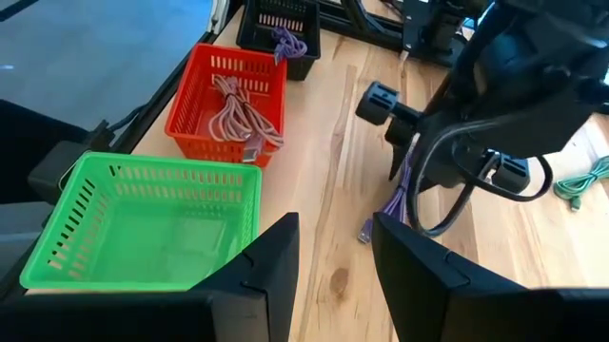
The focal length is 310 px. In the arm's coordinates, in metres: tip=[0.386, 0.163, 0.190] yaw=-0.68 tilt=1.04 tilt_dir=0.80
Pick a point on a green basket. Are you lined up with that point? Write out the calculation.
Green basket: pixel (143, 223)
Going straight down, the gripper lands at: (286, 337)
Offset right in the image ≈ -0.144 m
Offset up in the image ≈ 0.091 m
Image right, in the arm's axes = (cos(yaw), sin(yaw)) = (cos(-0.68), sin(-0.68)) = (0.778, -0.629)
Image up, in the arm's axes = (-sin(yaw), cos(yaw)) = (0.629, 0.778)
Move = offset right × image right + offset up × image up = -0.144 × (0.778, -0.629) + 0.091 × (0.629, 0.778) = (-0.055, 0.161) m
Goal = tip + move = (0.386, 0.163) + (-0.055, 0.161) = (0.331, 0.324) m
Length of the move = √((-0.055)² + 0.161²) = 0.170 m
Lined up (within 0.02 m)? 0.170 ≥ 0.02, so no
